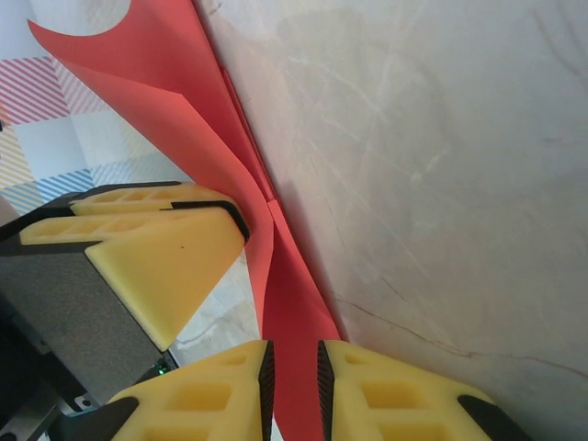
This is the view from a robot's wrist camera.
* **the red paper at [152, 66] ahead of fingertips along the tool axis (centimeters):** 5.6
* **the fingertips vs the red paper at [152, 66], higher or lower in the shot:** lower
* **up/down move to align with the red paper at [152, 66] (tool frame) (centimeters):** 6.6 up
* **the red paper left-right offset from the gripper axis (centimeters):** 4.6 left
